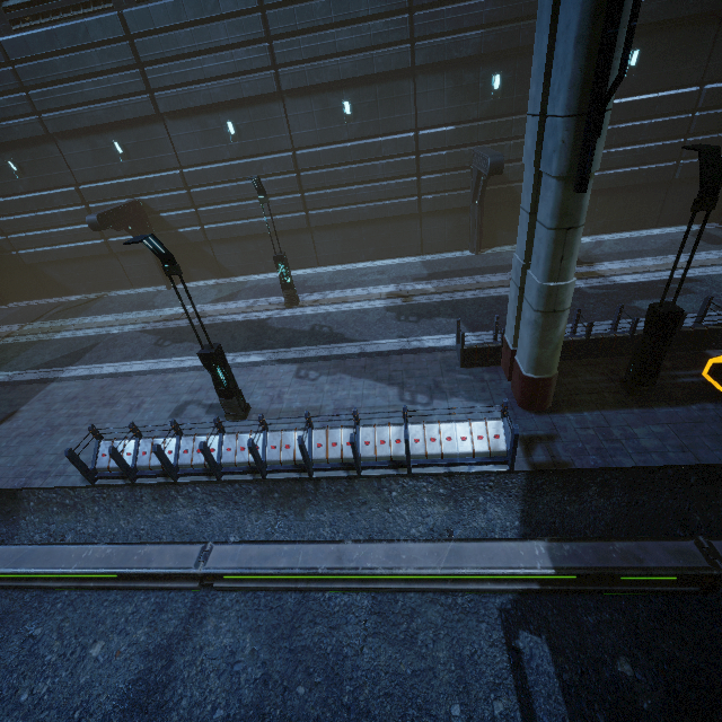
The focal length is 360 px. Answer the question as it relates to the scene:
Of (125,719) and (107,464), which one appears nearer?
(125,719)

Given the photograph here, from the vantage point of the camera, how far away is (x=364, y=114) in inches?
660

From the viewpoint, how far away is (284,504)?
8.98 metres

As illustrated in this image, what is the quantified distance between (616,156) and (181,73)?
20287 mm

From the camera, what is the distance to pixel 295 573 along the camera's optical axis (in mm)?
7418

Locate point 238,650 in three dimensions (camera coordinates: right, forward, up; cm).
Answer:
(-239, 706, -566)

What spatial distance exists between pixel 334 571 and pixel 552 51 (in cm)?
1052

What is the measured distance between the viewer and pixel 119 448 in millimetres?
9789

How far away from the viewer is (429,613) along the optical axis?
7121mm

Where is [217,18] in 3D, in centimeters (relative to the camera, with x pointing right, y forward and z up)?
(-602, 1510, 1432)

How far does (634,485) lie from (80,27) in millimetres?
25904

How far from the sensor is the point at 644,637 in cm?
636

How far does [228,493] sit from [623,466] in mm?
9288

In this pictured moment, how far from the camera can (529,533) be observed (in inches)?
313

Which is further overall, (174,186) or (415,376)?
(174,186)

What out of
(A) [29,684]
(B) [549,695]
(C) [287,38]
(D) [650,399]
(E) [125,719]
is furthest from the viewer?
(C) [287,38]

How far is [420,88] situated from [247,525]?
18524 millimetres

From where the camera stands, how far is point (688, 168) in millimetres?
16984

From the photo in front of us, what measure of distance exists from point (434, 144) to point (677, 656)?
1886cm

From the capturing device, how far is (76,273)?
22.5 m

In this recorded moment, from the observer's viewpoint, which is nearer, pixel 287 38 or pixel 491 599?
pixel 491 599

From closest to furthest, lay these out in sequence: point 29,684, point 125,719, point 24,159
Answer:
point 125,719 < point 29,684 < point 24,159

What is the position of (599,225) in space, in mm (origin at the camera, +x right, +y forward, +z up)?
(12465, 18859, 7102)
